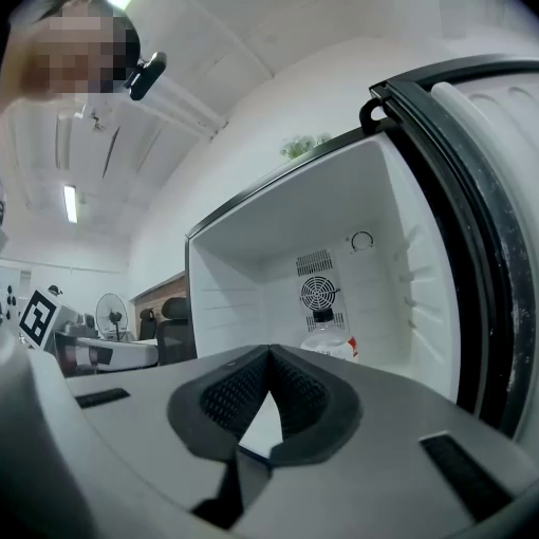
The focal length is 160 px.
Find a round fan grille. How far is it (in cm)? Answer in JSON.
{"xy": [316, 293], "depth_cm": 37.0}
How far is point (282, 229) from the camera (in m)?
0.318
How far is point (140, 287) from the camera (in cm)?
246.4
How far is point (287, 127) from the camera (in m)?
0.842
